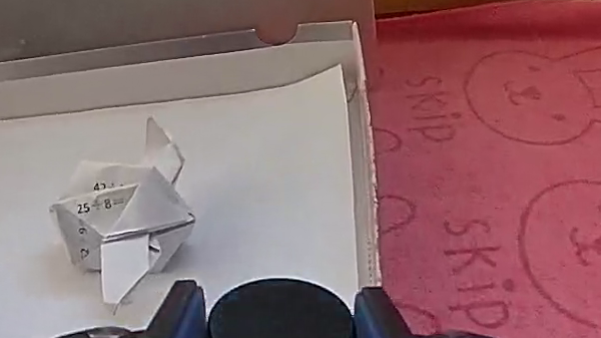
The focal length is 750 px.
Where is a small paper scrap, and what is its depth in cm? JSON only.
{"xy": [122, 219], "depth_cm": 25.4}
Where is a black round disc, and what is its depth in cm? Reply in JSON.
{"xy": [277, 336], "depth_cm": 12.6}
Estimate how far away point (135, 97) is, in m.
0.36
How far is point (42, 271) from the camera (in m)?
0.28
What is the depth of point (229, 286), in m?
0.26
